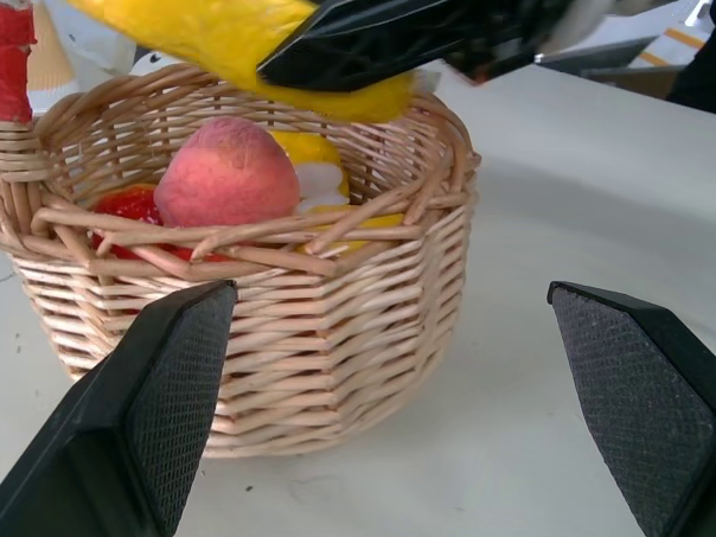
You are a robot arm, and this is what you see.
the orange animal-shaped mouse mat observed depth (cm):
No orange animal-shaped mouse mat in view.
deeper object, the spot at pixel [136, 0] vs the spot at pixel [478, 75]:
spot at pixel [478, 75]
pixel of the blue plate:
Can't see any blue plate.
